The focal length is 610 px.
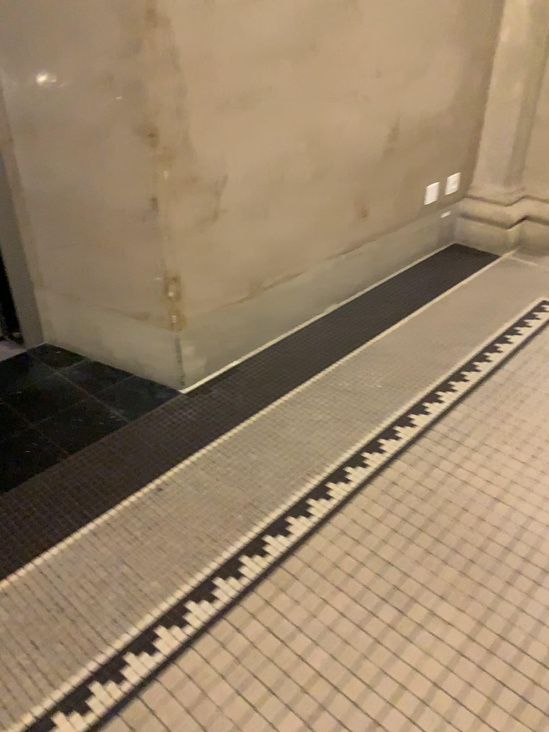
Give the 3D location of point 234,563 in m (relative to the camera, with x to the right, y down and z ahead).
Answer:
(-0.09, 0.47, 1.38)

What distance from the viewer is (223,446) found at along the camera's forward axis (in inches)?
67.4

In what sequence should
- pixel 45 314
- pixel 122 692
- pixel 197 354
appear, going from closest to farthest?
1. pixel 122 692
2. pixel 197 354
3. pixel 45 314

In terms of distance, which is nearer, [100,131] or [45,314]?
[100,131]

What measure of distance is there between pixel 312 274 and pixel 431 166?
33.2 inches

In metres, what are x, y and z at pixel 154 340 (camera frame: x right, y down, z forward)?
(-0.37, -0.06, 1.89)

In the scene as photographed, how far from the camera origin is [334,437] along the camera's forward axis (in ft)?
5.70

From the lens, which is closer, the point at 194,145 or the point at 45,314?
the point at 194,145

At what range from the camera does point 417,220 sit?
2709 millimetres

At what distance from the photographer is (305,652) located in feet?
3.93

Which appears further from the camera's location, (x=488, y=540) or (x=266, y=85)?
(x=266, y=85)

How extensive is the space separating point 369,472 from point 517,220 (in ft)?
5.85

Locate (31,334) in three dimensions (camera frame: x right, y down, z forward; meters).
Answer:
(-0.85, -0.08, 2.14)

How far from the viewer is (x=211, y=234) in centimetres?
181

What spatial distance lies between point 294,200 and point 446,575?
1254 mm

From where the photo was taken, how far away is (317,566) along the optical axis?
1.37 meters

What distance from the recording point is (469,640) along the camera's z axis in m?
1.22

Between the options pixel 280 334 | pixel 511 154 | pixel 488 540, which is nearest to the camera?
pixel 488 540

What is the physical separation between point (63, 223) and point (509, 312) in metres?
1.67

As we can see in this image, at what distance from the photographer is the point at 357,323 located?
2303 millimetres

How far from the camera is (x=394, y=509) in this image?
152 centimetres

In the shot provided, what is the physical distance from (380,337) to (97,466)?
1.10 m

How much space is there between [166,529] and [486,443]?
92 cm
